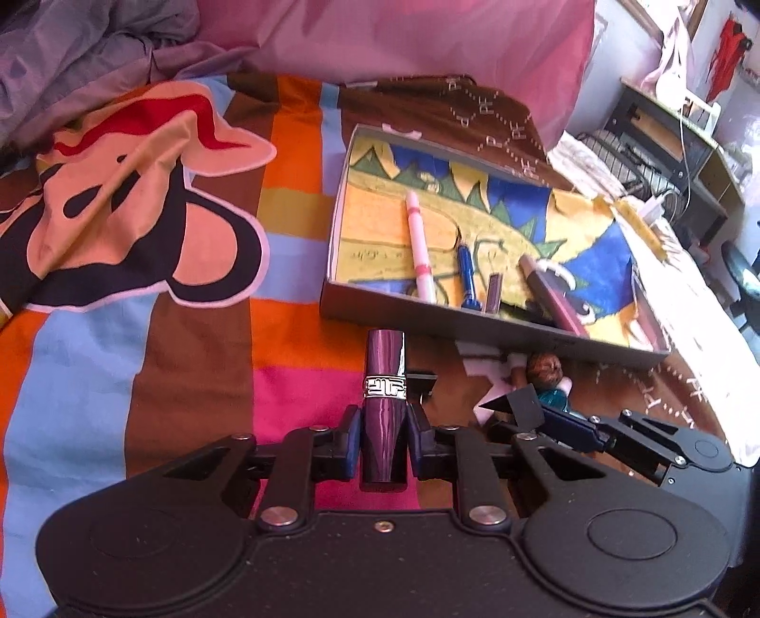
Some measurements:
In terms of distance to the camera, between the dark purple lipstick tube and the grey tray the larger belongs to the grey tray.
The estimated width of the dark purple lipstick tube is 18 millimeters.
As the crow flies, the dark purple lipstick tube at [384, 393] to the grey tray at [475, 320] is 111 millimeters.
